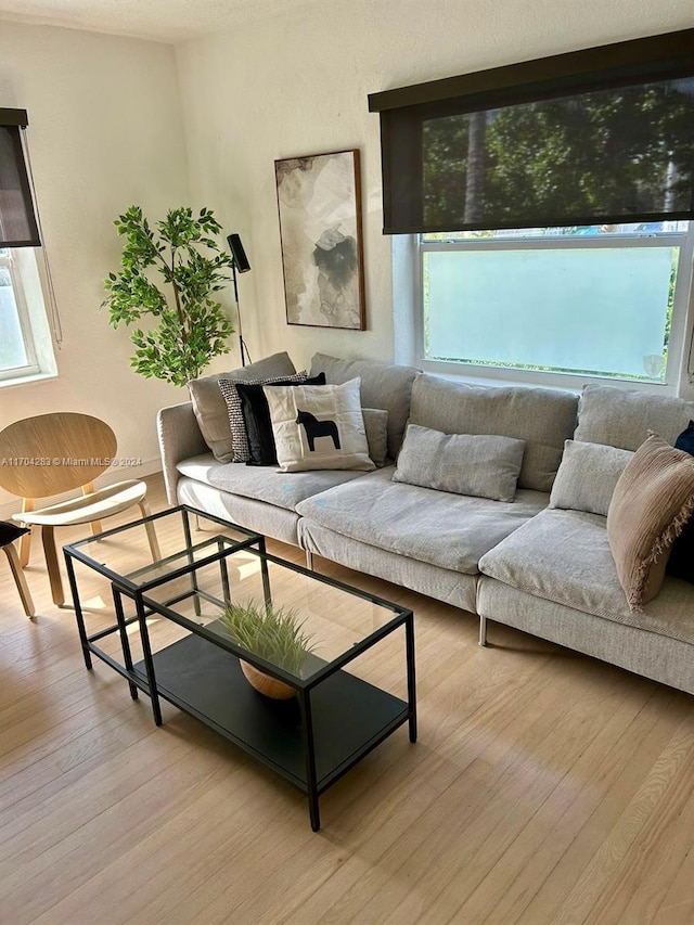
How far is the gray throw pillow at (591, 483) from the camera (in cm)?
262.9
